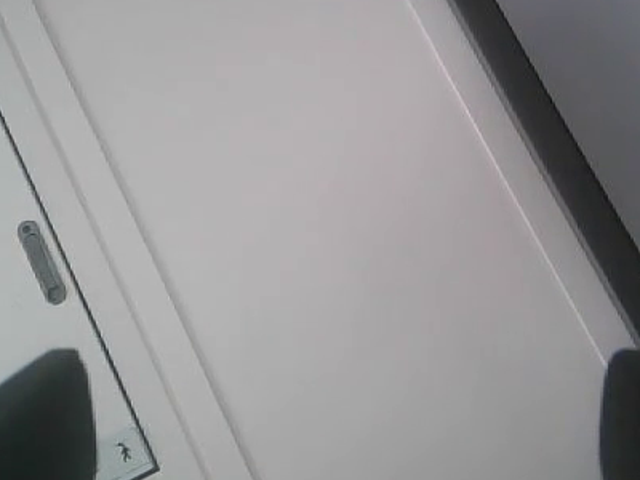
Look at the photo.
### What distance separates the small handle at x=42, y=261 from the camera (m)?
1.26 meters.

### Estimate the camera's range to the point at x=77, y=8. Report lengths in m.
1.33 meters.

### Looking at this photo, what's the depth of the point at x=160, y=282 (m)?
1.25 meters.

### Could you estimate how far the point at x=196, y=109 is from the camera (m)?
1.29 meters.

